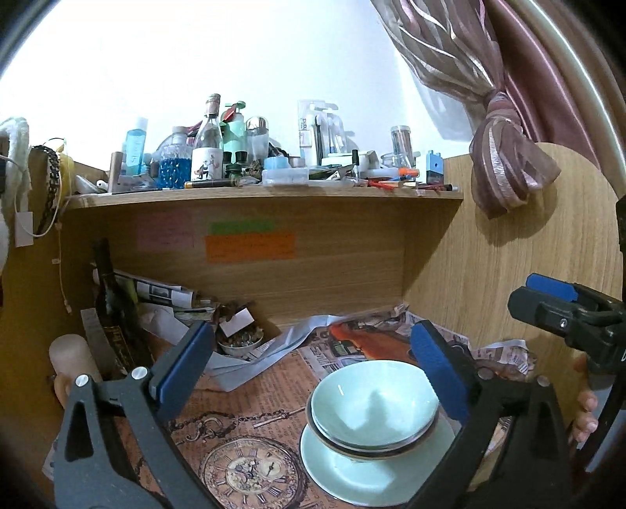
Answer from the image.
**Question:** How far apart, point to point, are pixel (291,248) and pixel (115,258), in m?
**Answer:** Roughly 0.452 m.

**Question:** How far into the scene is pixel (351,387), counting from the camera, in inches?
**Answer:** Roughly 11.0 in.

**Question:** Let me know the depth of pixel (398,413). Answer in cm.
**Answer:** Roughly 23.8 cm.

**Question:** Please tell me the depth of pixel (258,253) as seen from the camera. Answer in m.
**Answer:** Roughly 0.551 m.

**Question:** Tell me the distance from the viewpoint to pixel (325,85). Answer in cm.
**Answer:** Roughly 54.8 cm.

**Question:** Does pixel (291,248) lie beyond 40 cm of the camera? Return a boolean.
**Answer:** True

